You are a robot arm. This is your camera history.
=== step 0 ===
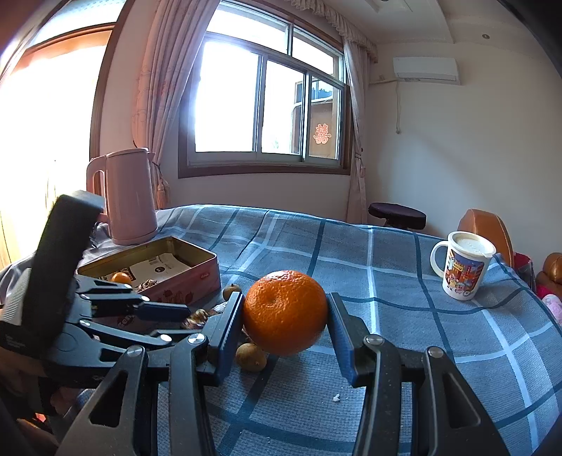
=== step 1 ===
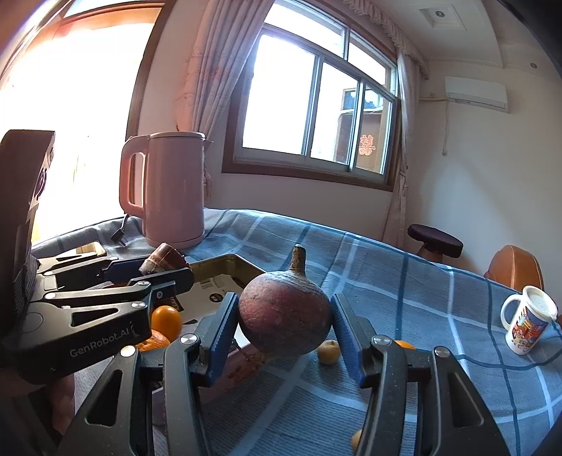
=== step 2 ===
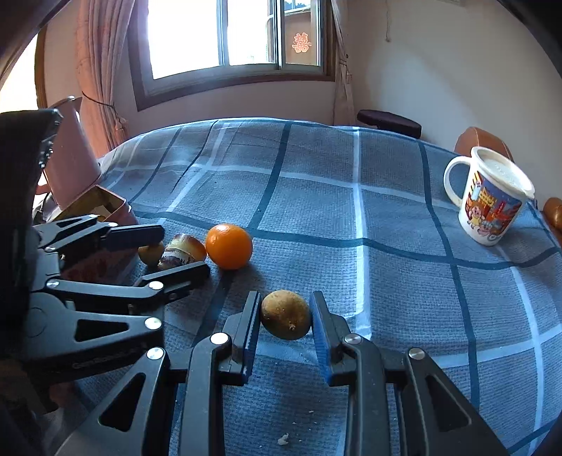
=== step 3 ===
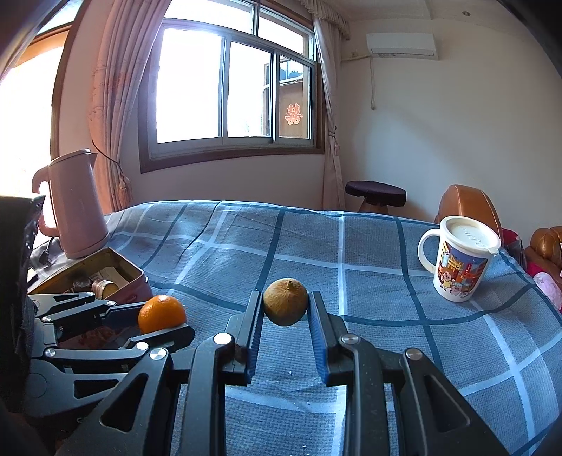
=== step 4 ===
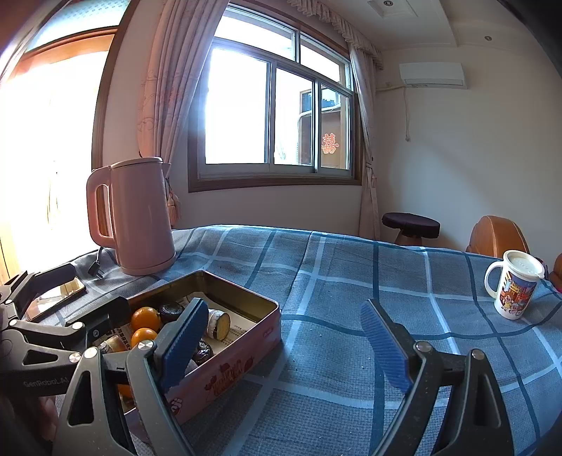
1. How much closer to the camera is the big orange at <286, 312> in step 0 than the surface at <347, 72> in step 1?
123.8 cm.
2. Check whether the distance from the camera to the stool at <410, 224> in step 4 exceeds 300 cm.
No.
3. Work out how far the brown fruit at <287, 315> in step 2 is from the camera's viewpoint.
Around 10.1 cm.
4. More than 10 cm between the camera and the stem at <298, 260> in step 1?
Yes.
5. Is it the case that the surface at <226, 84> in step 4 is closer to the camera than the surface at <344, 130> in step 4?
Yes.
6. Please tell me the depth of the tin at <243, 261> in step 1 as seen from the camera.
Around 29.0 cm.
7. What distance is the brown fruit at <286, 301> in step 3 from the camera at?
Around 10.6 cm.
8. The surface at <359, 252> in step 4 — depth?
Around 37.3 cm.
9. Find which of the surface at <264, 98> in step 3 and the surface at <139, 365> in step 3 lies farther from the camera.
The surface at <264, 98> in step 3.
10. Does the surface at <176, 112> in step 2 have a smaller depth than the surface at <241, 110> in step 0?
Yes.
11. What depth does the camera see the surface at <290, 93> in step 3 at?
Around 171.9 cm.
